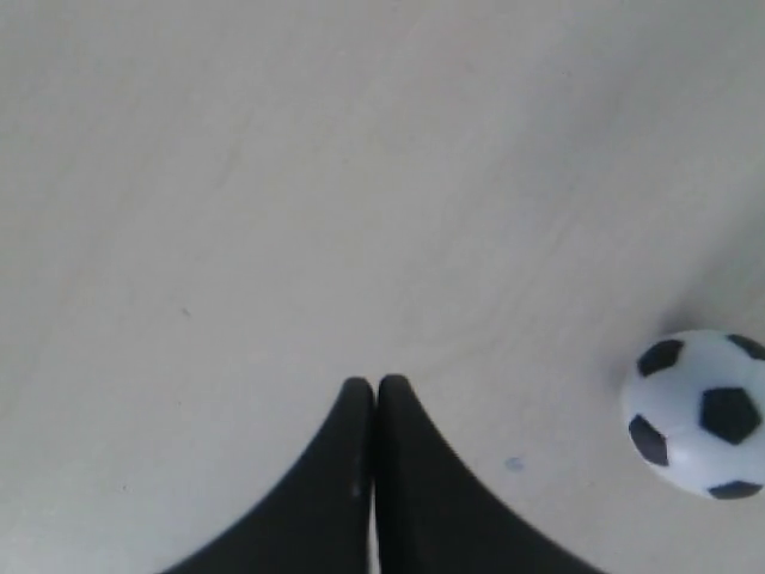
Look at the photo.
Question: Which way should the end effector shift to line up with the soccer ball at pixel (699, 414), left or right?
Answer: Right.

